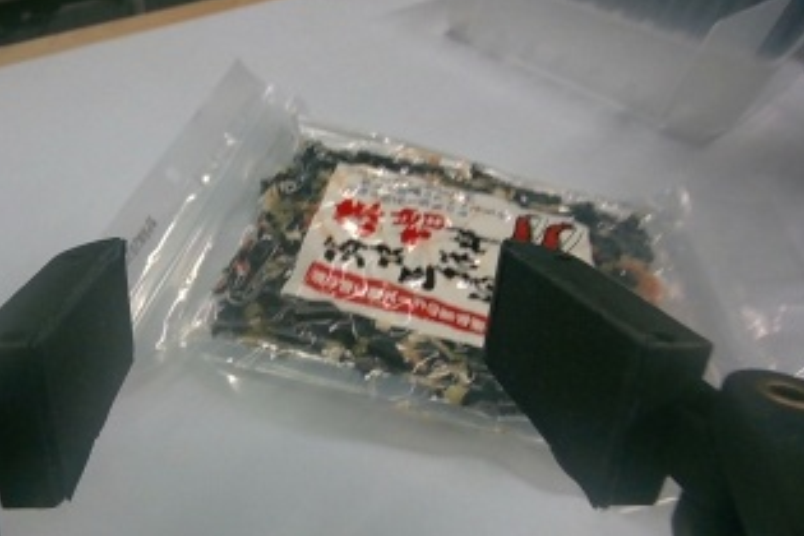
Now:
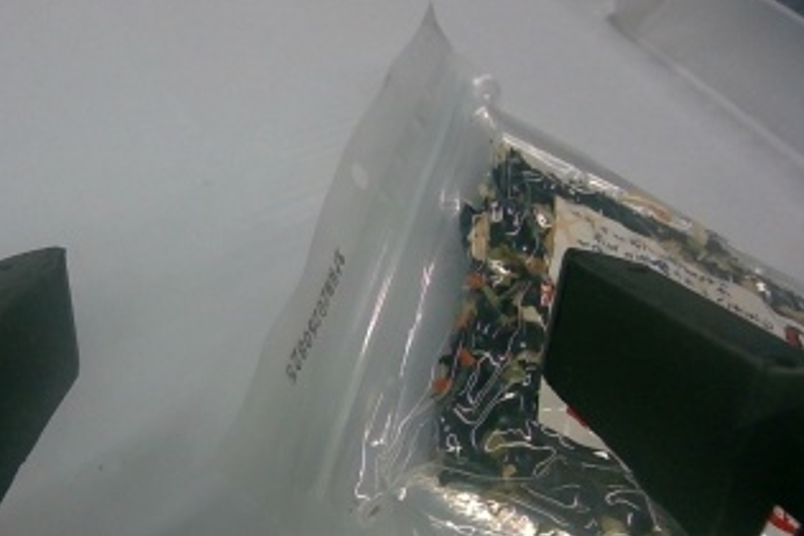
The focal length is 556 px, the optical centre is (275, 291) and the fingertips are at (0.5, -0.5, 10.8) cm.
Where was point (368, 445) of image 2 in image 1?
[168, 322]
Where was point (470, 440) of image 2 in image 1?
[231, 307]
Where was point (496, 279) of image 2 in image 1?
[275, 219]
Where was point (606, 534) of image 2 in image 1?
[328, 349]
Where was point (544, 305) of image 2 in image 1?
[307, 228]
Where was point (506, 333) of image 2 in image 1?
[272, 248]
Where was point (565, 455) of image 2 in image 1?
[298, 308]
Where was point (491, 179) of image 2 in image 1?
[289, 162]
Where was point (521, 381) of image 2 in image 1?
[280, 274]
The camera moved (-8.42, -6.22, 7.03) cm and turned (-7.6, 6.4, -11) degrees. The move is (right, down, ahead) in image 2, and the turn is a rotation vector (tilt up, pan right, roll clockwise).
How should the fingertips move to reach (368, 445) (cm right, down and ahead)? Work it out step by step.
Match in image 1: (168, 322)
Lens distortion: small
With the camera's turn undone = (168, 322) rotated by (7.6, -6.4, 11) degrees = (105, 221)
Parallax in x = 105 - 368 = -263 px
Pixels from centre = 105 - 275 = -170 px
Depth = (focal length * move right - pixels from centre * move ahead) / parallax = (556 * (-8.42) - (-170) * 7.03) / (-263) = (-4681.52 - (-1195.1)) / (-263) = -3486.42 / (-263) = 13.3 cm
Right of the camera = (x - centre x) * depth / focal length = (368 - 275) * 13.3 / 556 = 2.2 cm
Down from the camera = (y - centre y) * depth / focal length = (445 - 291) * 13.3 / 556 = 3.7 cm
Offset = (right, down, depth) - fingertips = (2.2, 3.7, 13.3) - (0.5, -0.5, 10.8) = (1.7, 4.2, 2.5) cm
Is that point where the fingertips would close? no
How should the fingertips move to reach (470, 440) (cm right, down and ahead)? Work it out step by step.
Match in image 1: (231, 307)
Lens distortion: small
With the camera's turn undone = (231, 307) rotated by (7.6, -6.4, 11) degrees = (172, 218)
Parallax in x = 172 - 470 = -298 px
Pixels from centre = 172 - 275 = -103 px
Depth = (focal length * move right - pixels from centre * move ahead) / parallax = (556 * (-8.42) - (-103) * 7.03) / (-298) = (-4681.52 - (-724.09)) / (-298) = -3957.43 / (-298) = 13.3 cm
Right of the camera = (x - centre x) * depth / focal length = (470 - 275) * 13.3 / 556 = 4.7 cm
Down from the camera = (y - centre y) * depth / focal length = (440 - 291) * 13.3 / 556 = 3.6 cm
Offset = (right, down, depth) - fingertips = (4.7, 3.6, 13.3) - (0.5, -0.5, 10.8) = (4.2, 4.1, 2.5) cm
Is that point where the fingertips would close? no
